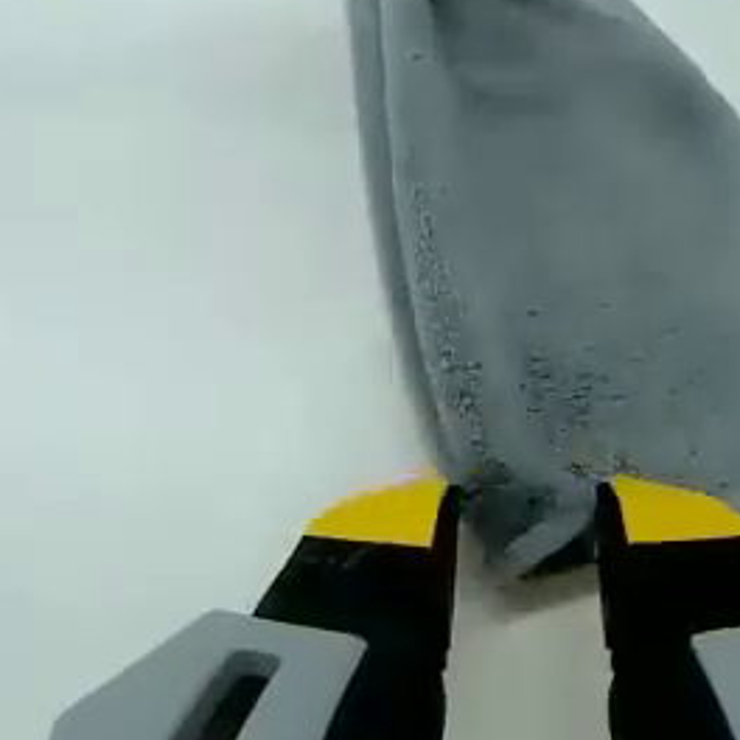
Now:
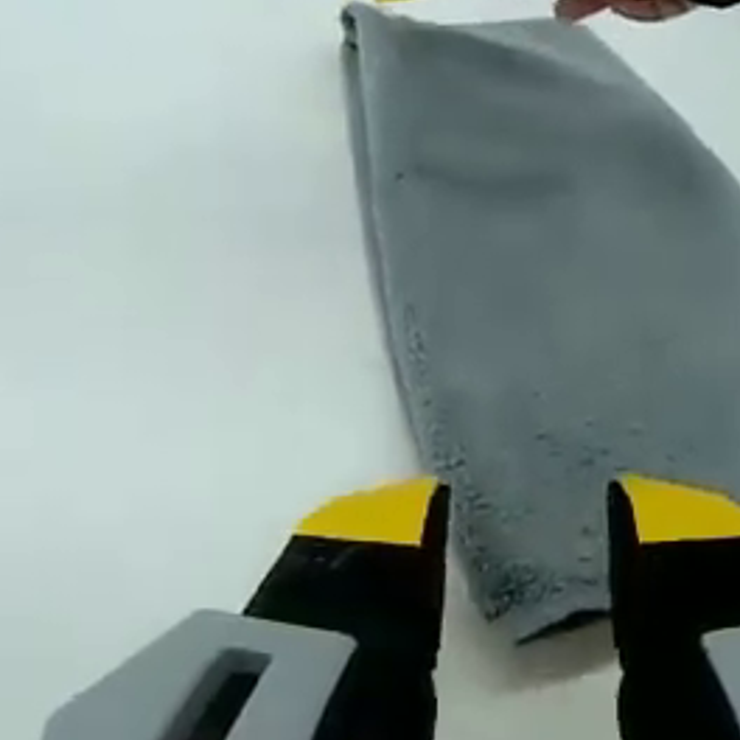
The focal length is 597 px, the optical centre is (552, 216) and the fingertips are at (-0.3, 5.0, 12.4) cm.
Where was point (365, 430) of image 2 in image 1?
[372, 378]
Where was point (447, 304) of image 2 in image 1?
[451, 216]
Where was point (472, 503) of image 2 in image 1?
[476, 427]
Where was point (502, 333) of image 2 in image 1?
[508, 260]
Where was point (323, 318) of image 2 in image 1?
[328, 258]
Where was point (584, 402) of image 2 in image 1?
[584, 327]
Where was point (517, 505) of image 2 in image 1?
[517, 426]
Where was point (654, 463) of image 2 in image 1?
[656, 396]
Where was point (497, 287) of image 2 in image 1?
[504, 214]
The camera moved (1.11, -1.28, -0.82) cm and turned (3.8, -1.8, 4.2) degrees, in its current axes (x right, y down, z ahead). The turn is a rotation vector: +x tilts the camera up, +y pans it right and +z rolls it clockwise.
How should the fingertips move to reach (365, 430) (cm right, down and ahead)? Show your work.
Match in image 1: (372, 378)
Lens distortion: too large to triangulate
Depth ≈ 16.2 cm
Right of the camera ≈ -5.5 cm
Down from the camera ≈ 6.3 cm
Offset = (right, down, depth) - fingertips = (-5.5, 6.3, 16.2) - (-0.3, 5.0, 12.4) = (-5.2, 1.3, 3.8) cm
Would closing now pinch that exact spot? no
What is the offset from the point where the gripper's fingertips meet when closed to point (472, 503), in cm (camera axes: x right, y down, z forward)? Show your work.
Match in image 1: (476, 427)
Lens distortion: too large to triangulate
Depth ≈ 13.6 cm
Right of the camera ≈ -2.0 cm
Down from the camera ≈ 7.2 cm
Offset = (right, down, depth) - fingertips = (-2.0, 7.2, 13.6) - (-0.3, 5.0, 12.4) = (-1.7, 2.2, 1.2) cm
Would closing now pinch that exact spot? no
